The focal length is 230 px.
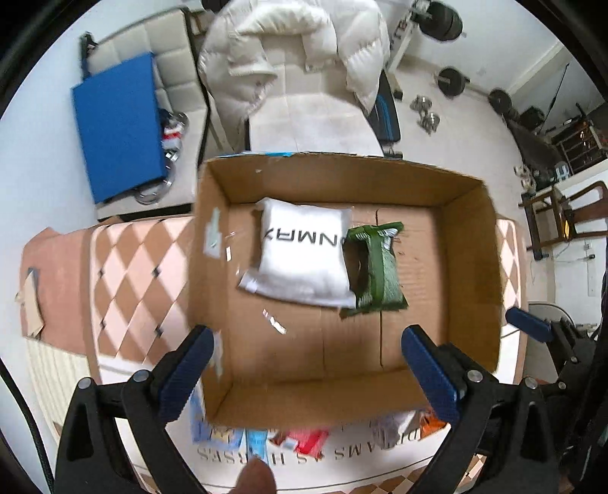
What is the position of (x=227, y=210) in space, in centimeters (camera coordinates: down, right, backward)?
(-5.7, -9.6, -27.1)

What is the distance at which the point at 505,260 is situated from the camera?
0.337 m

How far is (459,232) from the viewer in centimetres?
27.9

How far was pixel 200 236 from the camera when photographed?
7.68 inches

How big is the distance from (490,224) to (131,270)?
486 millimetres

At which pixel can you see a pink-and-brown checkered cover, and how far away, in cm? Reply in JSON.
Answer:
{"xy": [129, 274], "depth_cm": 26.7}

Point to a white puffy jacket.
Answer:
(321, 45)

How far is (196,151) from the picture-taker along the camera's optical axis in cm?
60.5

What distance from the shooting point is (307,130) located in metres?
0.651

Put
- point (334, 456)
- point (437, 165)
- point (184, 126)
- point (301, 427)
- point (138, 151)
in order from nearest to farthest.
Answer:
point (301, 427) → point (334, 456) → point (138, 151) → point (184, 126) → point (437, 165)

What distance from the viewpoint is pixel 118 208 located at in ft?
1.802

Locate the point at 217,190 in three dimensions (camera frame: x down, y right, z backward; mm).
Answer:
(-72, -94, -232)

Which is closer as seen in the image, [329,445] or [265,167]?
[265,167]

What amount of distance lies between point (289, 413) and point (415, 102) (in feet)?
5.613

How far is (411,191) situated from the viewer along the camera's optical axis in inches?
10.36

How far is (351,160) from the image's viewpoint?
0.205 m

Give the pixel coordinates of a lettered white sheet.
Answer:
(301, 476)

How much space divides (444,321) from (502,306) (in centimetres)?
10.8

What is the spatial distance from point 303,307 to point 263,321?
2.05 inches

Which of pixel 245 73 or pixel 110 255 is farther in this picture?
pixel 245 73

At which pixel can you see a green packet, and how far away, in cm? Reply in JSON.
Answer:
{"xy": [376, 266], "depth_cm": 24.8}

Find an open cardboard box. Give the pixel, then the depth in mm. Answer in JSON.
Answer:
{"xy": [334, 178], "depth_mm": 236}
